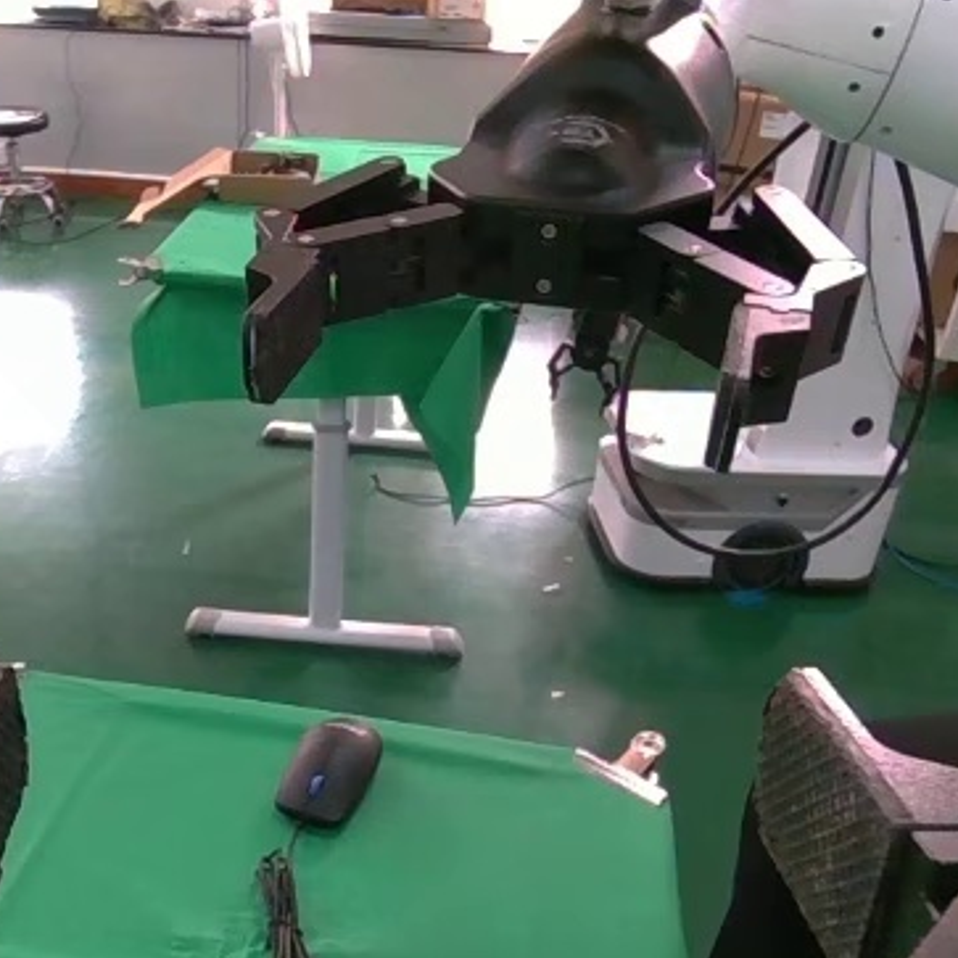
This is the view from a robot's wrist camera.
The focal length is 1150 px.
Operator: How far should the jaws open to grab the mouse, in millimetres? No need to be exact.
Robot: roughly 65 mm
